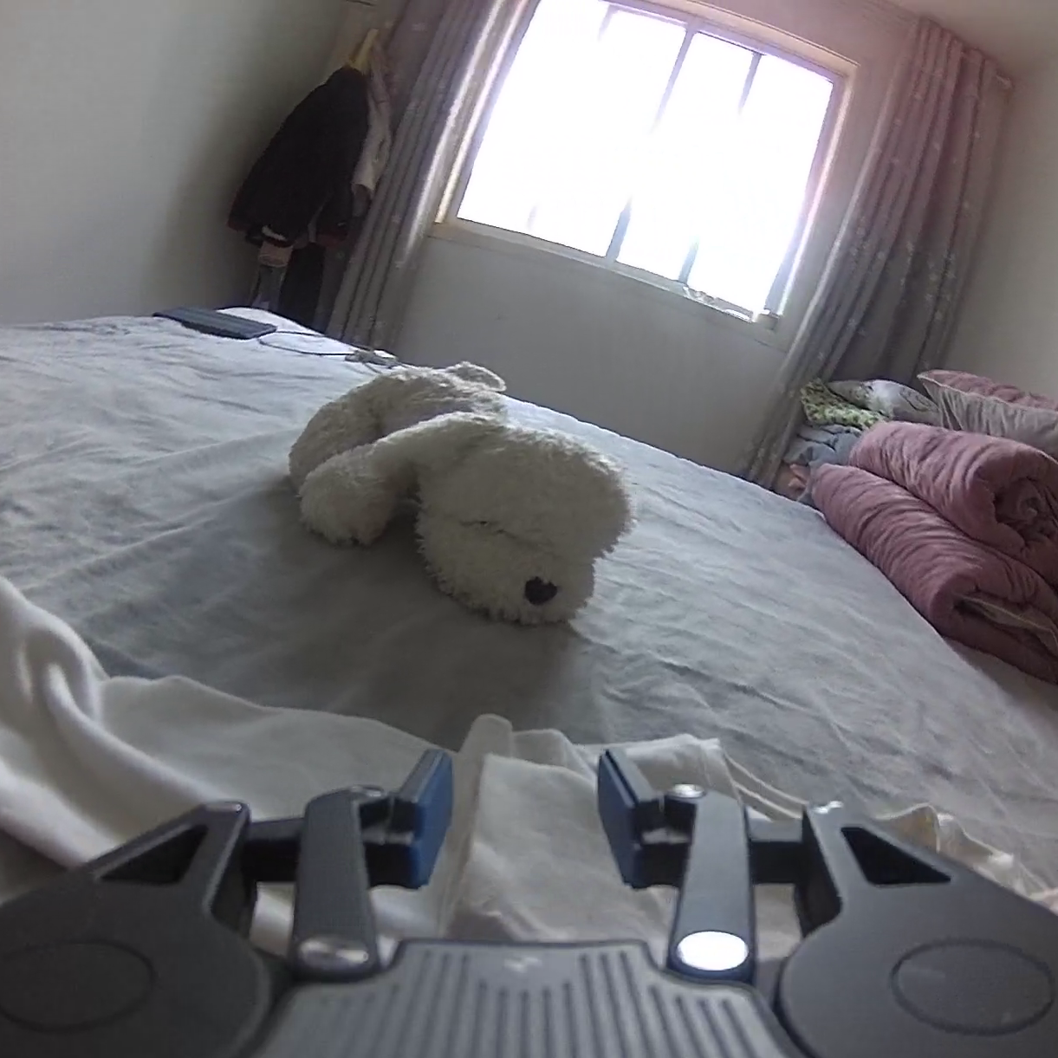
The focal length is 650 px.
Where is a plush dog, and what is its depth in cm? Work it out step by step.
Pixel: (522, 510)
Edge pixels: (432, 574), (504, 420)
Span in pixels = √((504 − 432)² + (574 − 420)²) = 170 px
True span ≈ 10.0 cm
Depth = focal length × true span ÷ span in pixels = 650 × 10.0 ÷ 170 = 38.2 cm
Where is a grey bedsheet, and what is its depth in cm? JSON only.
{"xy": [103, 463], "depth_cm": 38.9}
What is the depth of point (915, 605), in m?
0.82
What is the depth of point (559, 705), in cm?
31.4
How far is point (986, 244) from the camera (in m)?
1.74
